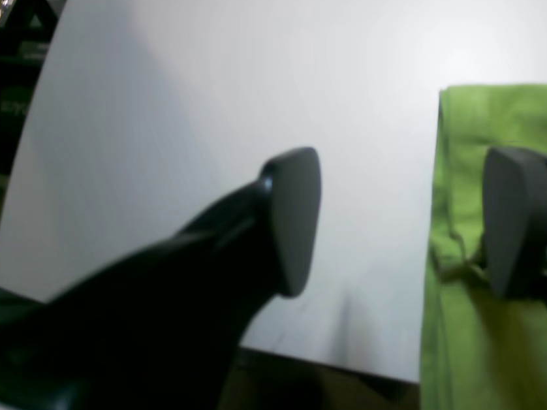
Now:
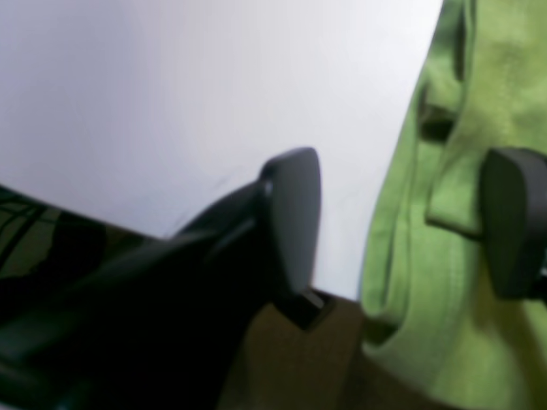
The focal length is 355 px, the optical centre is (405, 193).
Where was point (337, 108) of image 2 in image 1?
[374, 241]
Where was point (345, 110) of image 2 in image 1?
[380, 241]
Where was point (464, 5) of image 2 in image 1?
[449, 151]
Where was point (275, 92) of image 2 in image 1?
[330, 237]
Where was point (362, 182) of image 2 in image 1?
[401, 294]
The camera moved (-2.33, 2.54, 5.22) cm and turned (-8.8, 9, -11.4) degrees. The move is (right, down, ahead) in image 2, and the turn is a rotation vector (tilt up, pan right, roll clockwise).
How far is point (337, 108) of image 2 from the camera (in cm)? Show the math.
Same point in image 1: (374, 241)
Lens distortion: small
Without the rotation = (374, 241) rotated by (8.8, -9, 11.4) degrees = (314, 174)
Parallax in y = 174 - 108 = 66 px
Pixels from centre = 174 - 193 = -19 px
Depth = (focal length · move down - pixels from centre · move ahead) / parallax = (355 · 2.54 - (-19) · 5.22) / 66 = (901.7 - (-99.18)) / 66 = 1000.88 / 66 = 15.2 cm
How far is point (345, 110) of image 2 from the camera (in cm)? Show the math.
Same point in image 1: (380, 241)
Lens distortion: small
Without the rotation = (380, 241) rotated by (8.8, -9, 11.4) degrees = (320, 175)
Parallax in y = 175 - 110 = 65 px
Pixels from centre = 175 - 193 = -18 px
Depth = (focal length · move down - pixels from centre · move ahead) / parallax = (355 · 2.54 - (-18) · 5.22) / 65 = (901.7 - (-93.96)) / 65 = 995.66 / 65 = 15.3 cm
